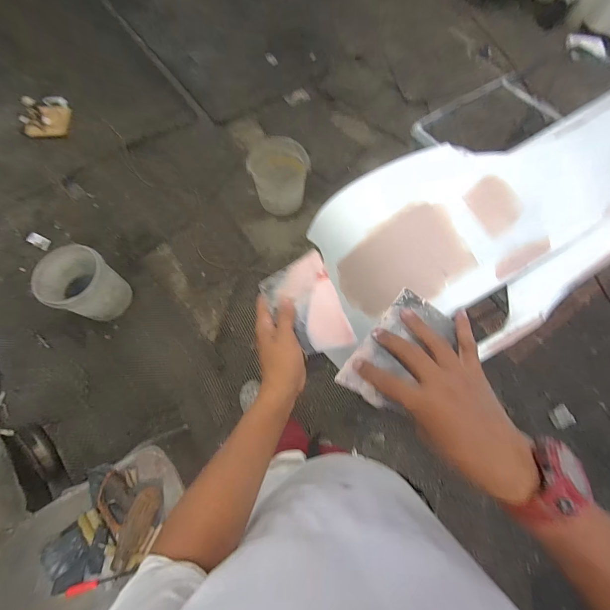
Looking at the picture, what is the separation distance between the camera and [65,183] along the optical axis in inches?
67.05

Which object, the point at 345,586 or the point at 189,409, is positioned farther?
the point at 189,409

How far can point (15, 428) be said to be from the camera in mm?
1338

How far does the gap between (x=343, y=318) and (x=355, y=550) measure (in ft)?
0.824

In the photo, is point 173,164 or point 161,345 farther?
point 173,164

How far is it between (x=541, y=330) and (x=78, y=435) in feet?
7.662

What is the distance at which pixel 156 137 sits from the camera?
194.8cm

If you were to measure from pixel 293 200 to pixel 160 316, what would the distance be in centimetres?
98.3

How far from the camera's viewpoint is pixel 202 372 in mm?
1467

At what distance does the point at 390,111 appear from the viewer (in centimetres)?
202.6

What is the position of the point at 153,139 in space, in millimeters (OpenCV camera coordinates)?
(-988, -1079, 1929)

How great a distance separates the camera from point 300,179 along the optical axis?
5.545ft

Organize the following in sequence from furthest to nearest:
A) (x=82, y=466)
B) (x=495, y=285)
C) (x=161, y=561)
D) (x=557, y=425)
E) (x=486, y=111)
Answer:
(x=486, y=111)
(x=557, y=425)
(x=82, y=466)
(x=495, y=285)
(x=161, y=561)

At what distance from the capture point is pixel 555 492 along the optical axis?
24.8cm

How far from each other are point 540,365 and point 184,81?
9.608ft

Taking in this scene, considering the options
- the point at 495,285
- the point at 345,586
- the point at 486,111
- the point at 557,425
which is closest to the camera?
the point at 345,586

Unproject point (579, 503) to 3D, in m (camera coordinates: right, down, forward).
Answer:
(0.227, 0.164, 0.244)

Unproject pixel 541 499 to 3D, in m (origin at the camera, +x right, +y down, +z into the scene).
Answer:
(0.202, 0.167, 0.253)

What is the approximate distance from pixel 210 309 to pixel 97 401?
2.244 ft

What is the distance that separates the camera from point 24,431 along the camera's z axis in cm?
132.6

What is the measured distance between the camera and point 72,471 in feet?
4.216

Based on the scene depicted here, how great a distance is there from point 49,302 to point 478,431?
1.607 meters

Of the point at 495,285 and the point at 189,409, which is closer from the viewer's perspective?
the point at 495,285
